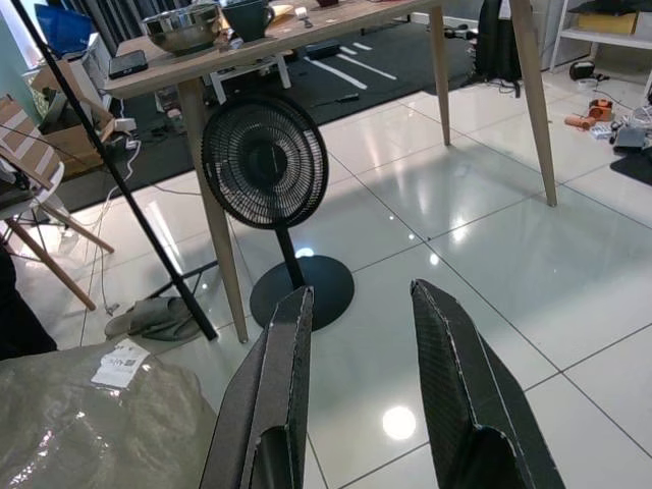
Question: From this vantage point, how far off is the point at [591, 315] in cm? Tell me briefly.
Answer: 96.6 cm.

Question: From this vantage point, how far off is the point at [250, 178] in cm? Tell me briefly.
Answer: 91.6 cm.

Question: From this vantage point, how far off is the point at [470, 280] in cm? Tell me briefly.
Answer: 111.5 cm.

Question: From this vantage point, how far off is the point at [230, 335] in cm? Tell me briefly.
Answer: 113.2 cm.

